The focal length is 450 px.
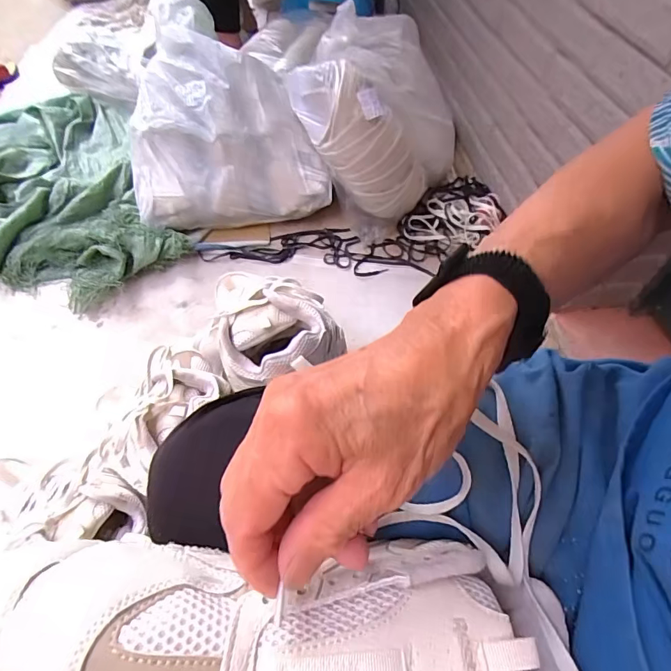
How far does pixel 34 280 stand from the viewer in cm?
90.7

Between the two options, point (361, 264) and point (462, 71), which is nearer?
point (361, 264)

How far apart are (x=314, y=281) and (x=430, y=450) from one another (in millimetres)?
771

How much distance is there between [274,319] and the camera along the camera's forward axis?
1.624 feet

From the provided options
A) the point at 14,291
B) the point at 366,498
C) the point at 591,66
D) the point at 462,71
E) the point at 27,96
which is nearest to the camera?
the point at 366,498

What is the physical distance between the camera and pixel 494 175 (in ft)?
3.396

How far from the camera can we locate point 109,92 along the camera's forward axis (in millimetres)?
1337

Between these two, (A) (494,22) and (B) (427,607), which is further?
(A) (494,22)

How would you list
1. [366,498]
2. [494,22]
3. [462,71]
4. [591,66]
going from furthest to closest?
[462,71] → [494,22] → [591,66] → [366,498]

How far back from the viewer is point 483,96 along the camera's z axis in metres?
1.079

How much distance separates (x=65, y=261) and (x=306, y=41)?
0.832 metres

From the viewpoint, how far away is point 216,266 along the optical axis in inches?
36.98

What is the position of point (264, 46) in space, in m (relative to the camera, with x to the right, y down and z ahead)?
(-0.194, -0.794, 1.225)

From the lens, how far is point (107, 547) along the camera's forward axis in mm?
211

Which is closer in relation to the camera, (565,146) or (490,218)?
(565,146)

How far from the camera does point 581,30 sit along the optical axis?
2.309 feet

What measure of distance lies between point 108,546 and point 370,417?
0.491 ft

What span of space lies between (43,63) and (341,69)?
4.242 ft

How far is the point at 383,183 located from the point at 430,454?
84.4 cm

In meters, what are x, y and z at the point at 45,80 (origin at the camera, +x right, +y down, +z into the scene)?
(-1.017, -0.894, 1.565)

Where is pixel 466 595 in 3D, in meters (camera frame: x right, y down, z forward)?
(0.059, 0.116, 0.199)

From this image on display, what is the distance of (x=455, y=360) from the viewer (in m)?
0.169

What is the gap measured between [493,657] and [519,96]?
1002 mm
